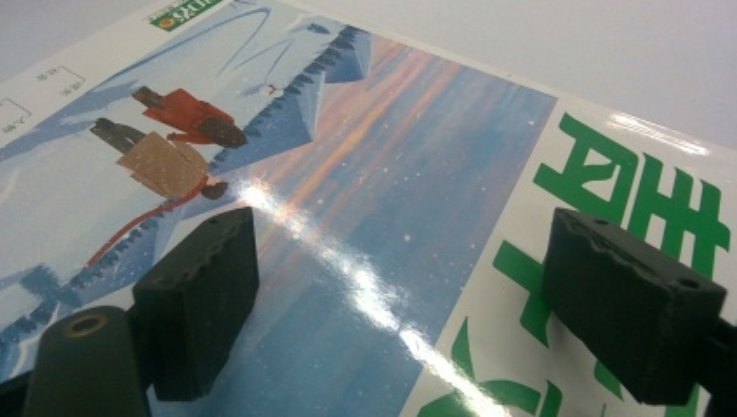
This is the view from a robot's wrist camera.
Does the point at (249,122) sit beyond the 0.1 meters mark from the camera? Yes.
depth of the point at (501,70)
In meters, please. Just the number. 0.153
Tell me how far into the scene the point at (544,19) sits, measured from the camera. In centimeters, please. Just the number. 19.0
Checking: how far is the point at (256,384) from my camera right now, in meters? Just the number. 0.088
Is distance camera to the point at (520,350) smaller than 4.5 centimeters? No.
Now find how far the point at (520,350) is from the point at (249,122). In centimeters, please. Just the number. 11.3
